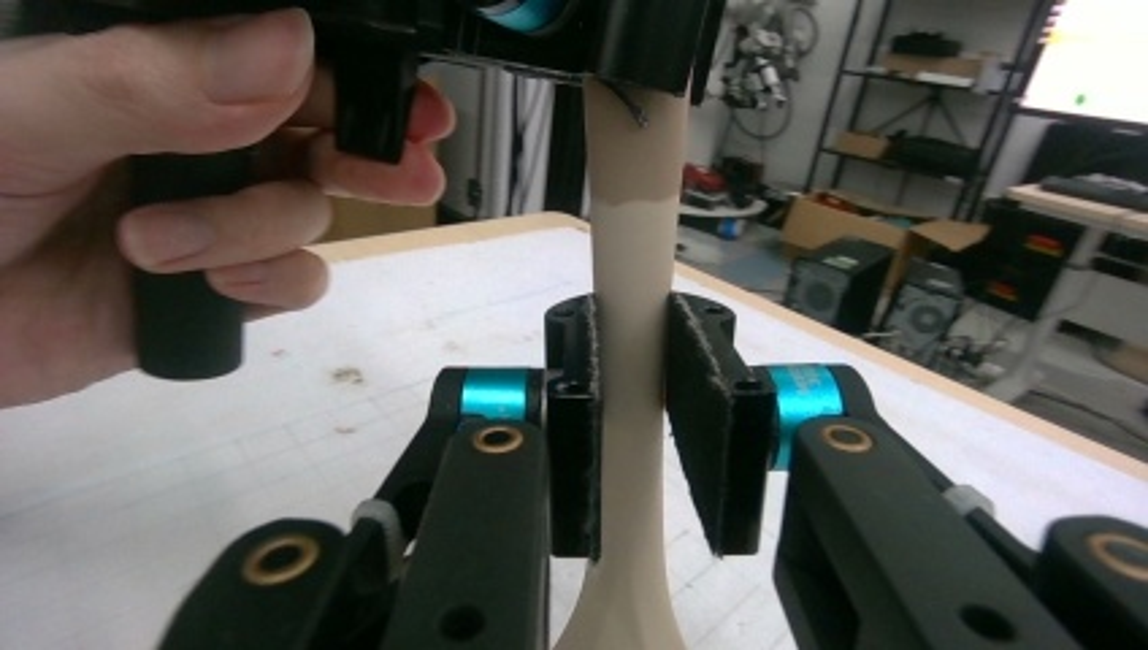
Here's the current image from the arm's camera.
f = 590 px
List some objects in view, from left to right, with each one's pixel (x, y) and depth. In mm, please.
1. white desk: [120, 494], 261 mm
2. cardboard box: [353, 218], 1843 mm
3. cardboard box: [808, 226], 2457 mm
4. black computer tower: [840, 283], 1556 mm
5. cardboard box: [859, 144], 2733 mm
6. cardboard box: [908, 66], 2549 mm
7. black computer tower: [927, 304], 1537 mm
8. white desk: [1116, 307], 1531 mm

